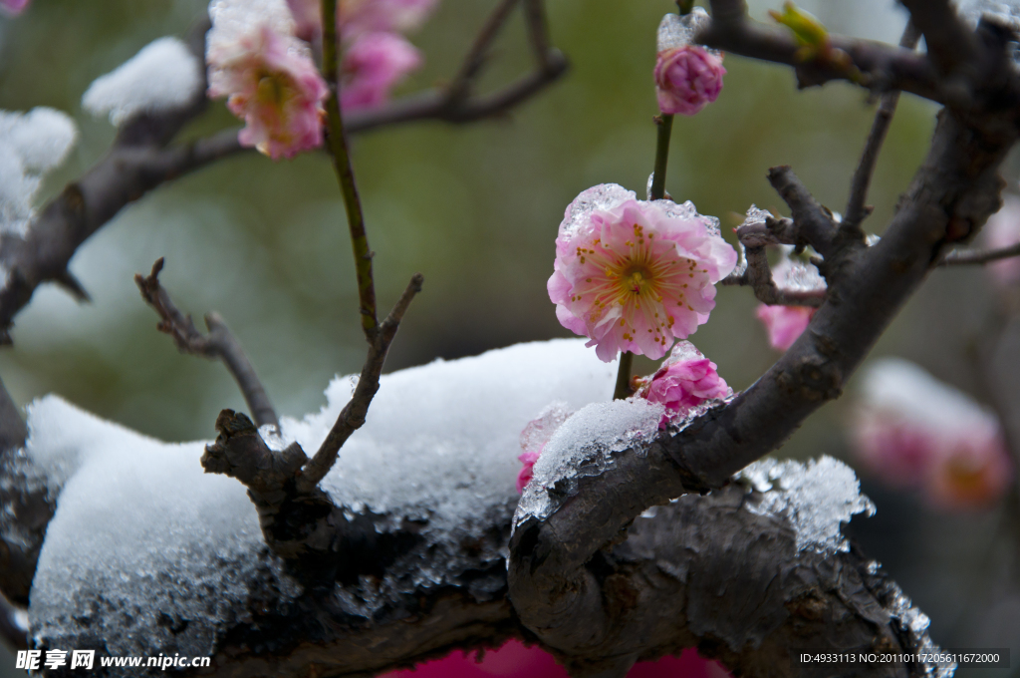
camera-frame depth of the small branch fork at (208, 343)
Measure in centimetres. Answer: 13.9 centimetres
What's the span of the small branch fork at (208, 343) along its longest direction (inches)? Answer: 1.3 inches
